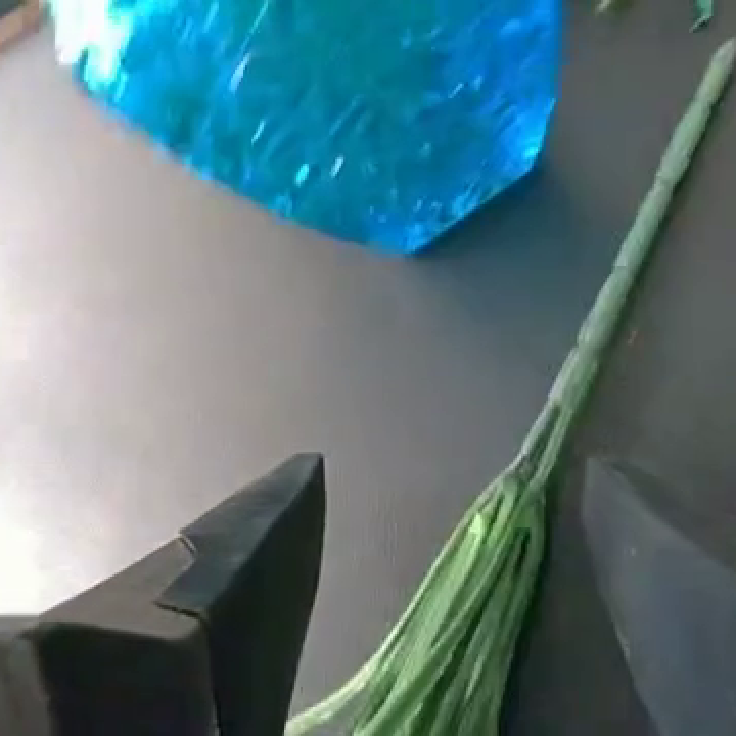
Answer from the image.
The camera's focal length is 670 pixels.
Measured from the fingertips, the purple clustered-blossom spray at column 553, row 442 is 4 cm away.
